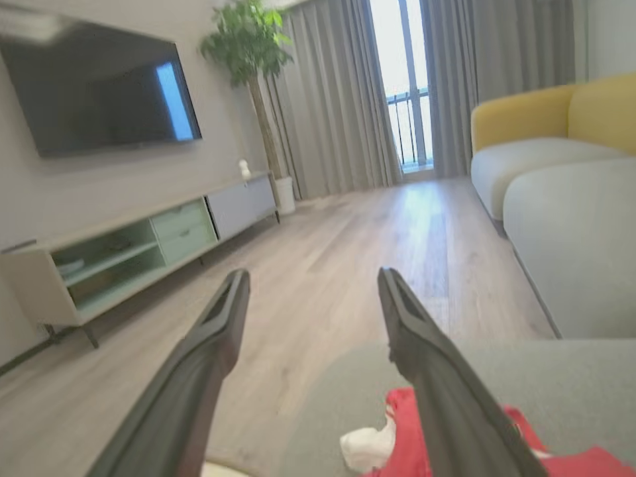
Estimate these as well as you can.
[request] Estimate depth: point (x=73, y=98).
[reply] 169.9 cm
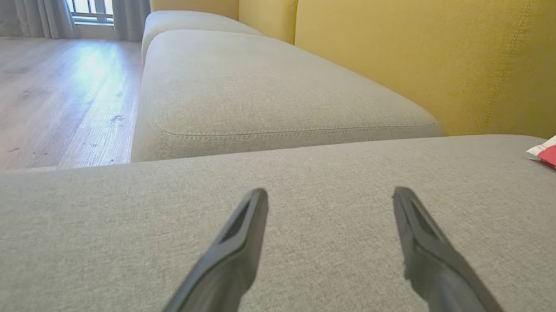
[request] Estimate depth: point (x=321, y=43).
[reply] 123.1 cm
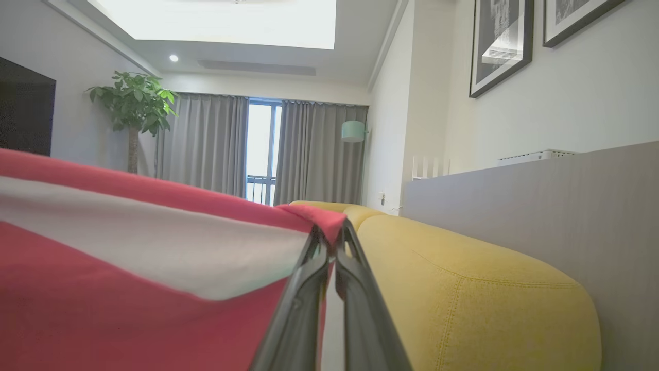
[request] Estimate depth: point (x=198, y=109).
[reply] 361.0 cm
